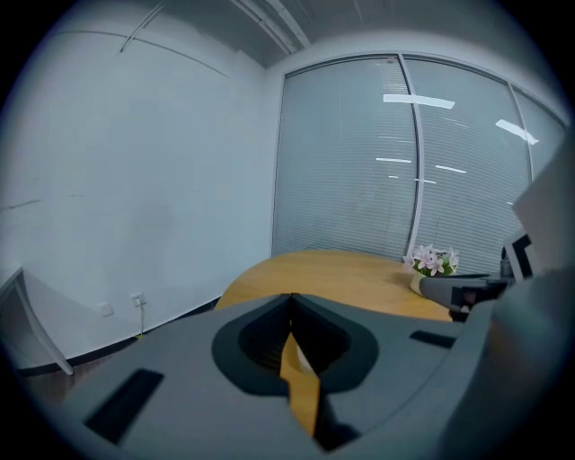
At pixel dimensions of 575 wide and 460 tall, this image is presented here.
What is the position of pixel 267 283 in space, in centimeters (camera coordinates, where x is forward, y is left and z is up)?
(42.6, 7.0, -17.6)

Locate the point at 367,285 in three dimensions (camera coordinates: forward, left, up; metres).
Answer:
(0.439, -0.294, -0.204)

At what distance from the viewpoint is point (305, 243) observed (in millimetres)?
1029

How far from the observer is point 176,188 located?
2.147 feet

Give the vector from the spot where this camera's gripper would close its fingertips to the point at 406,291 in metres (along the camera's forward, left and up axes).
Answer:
(0.272, -0.430, -0.175)

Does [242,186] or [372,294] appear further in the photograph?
[242,186]

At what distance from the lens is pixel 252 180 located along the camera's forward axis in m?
1.12

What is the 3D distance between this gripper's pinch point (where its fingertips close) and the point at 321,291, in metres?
0.34

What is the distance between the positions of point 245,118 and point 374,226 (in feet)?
4.26

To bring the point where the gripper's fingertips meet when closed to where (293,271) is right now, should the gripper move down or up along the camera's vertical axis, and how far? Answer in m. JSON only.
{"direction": "down", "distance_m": 0.112}

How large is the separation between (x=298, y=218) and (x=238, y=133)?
0.84 m

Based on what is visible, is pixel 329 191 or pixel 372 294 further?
pixel 329 191

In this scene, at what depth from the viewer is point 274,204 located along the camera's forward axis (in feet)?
3.63

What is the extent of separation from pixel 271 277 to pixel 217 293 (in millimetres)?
828

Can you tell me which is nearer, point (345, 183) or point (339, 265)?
point (339, 265)

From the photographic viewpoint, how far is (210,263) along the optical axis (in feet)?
3.03

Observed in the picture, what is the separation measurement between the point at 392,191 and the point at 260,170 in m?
1.00

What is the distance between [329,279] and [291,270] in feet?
0.50

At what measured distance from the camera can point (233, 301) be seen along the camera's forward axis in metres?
0.32

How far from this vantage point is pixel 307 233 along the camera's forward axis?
1.01 metres

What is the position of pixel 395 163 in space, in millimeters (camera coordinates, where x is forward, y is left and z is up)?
(645, -652, 409)

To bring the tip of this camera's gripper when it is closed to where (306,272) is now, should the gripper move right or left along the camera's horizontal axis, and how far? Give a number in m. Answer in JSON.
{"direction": "right", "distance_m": 0.065}

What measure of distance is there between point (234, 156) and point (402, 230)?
50.31 inches

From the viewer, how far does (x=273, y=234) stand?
3.823 feet

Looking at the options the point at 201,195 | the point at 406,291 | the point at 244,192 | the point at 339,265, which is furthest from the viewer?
the point at 244,192

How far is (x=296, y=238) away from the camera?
1.06 m

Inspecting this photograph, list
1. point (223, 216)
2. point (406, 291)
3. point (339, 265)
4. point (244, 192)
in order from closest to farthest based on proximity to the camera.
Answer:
point (406, 291) → point (339, 265) → point (223, 216) → point (244, 192)
